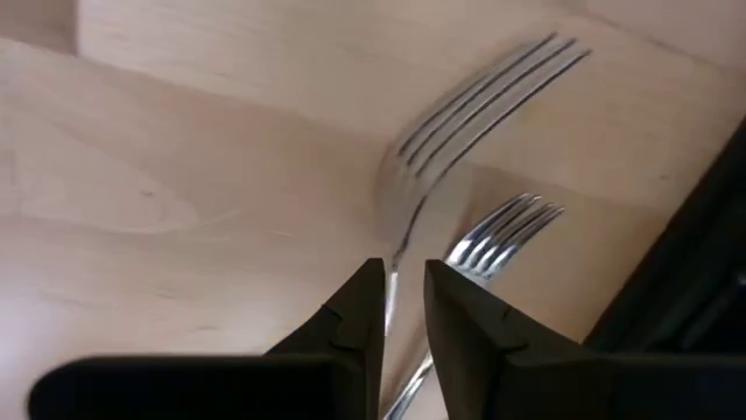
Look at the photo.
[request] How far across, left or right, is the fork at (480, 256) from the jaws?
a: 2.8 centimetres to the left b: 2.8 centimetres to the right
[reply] b
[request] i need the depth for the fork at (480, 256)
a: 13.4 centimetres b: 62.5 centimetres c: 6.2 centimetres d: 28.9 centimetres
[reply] a
